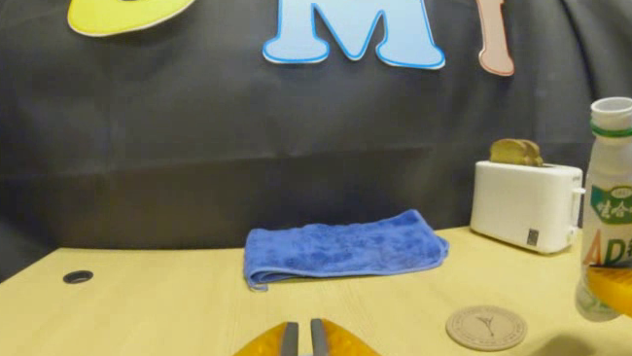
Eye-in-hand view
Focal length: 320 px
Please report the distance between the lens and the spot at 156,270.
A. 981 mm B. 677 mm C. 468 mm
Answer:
C. 468 mm
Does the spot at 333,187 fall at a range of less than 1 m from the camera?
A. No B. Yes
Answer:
B. Yes
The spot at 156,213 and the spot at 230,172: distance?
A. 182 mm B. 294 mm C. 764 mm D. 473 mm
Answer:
A. 182 mm
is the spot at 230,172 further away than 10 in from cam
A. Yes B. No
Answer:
A. Yes
